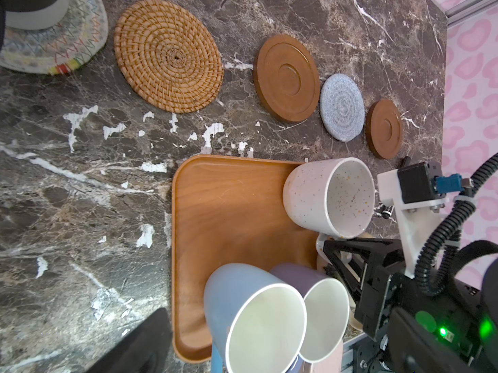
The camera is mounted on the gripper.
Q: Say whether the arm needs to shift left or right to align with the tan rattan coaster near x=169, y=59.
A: left
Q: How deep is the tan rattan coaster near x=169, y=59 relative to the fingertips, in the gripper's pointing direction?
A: 21.1 cm
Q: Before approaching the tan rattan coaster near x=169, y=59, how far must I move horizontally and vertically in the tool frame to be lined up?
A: left by 11.4 cm / up by 9.6 cm
